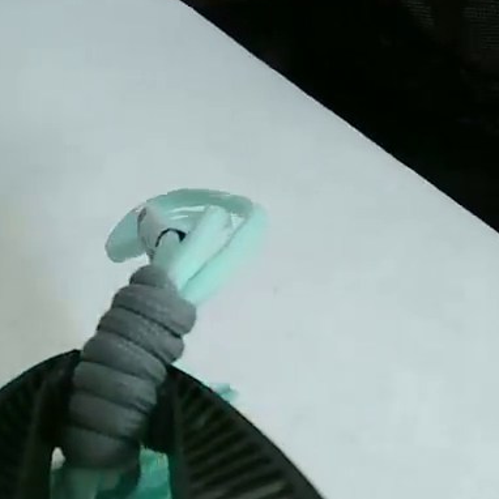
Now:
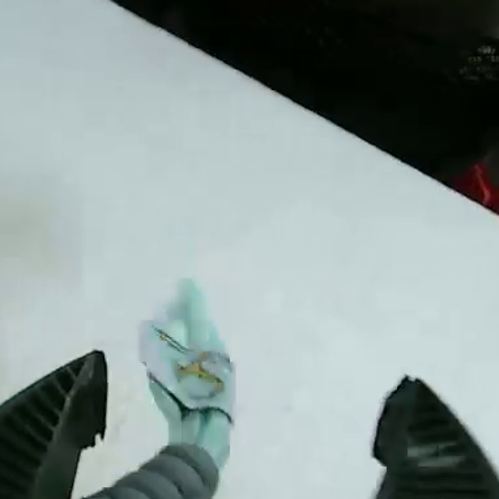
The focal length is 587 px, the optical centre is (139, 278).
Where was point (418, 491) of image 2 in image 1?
on the gripper
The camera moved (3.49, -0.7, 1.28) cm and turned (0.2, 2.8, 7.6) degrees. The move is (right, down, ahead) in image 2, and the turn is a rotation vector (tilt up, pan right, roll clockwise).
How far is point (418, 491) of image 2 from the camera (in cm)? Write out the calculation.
Same point in image 1: it moves with the camera, so can't triangulate
Estimated depth ~ 9.1 cm
